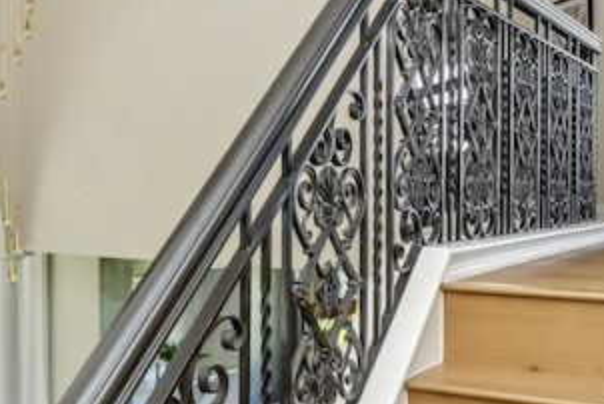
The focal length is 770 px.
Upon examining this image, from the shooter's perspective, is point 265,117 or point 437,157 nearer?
point 265,117

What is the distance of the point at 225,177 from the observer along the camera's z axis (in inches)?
46.9

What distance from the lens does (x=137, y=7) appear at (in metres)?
5.77

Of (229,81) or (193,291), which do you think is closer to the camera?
(193,291)

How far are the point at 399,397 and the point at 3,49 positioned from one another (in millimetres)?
5108

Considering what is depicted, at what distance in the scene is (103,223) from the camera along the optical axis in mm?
5825

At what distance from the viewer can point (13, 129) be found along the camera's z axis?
604cm

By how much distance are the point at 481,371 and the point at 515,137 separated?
1142 millimetres

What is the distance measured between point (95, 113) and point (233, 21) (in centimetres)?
135

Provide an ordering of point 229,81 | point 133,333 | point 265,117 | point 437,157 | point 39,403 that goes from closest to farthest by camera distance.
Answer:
point 133,333
point 265,117
point 437,157
point 229,81
point 39,403

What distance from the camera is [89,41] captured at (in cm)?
594

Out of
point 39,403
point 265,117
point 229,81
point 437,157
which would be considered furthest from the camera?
point 39,403

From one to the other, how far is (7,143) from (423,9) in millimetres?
4731

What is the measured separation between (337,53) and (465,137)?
0.88 meters

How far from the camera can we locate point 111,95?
584 cm

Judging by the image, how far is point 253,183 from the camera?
125cm

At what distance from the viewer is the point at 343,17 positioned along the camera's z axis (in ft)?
5.07

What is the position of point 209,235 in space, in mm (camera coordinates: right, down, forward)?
(-138, 49, 1127)

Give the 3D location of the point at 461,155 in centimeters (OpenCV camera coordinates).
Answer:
(43, -13, 223)

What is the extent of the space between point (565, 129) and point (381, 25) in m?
1.77

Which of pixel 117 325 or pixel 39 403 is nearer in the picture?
pixel 117 325

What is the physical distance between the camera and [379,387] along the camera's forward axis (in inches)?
64.5

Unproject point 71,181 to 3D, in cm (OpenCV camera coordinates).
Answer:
(-183, -17, 595)
